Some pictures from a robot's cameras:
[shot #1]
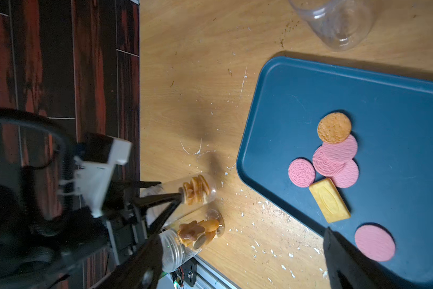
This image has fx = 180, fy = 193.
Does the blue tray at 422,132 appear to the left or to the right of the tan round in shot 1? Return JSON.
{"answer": "right"}
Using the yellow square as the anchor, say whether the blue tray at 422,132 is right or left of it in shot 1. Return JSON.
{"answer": "right"}
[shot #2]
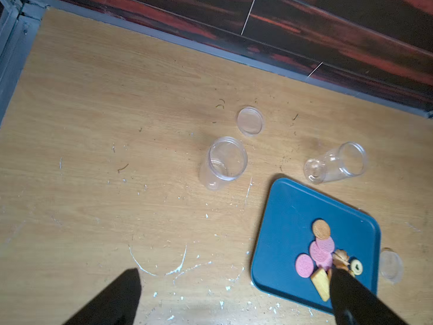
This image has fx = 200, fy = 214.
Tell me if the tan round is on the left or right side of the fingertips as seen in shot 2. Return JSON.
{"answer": "right"}
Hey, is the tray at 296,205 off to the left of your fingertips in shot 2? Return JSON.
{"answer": false}
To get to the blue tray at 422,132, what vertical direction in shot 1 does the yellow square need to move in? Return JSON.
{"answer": "up"}
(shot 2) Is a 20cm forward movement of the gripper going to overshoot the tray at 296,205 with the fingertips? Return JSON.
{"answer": false}
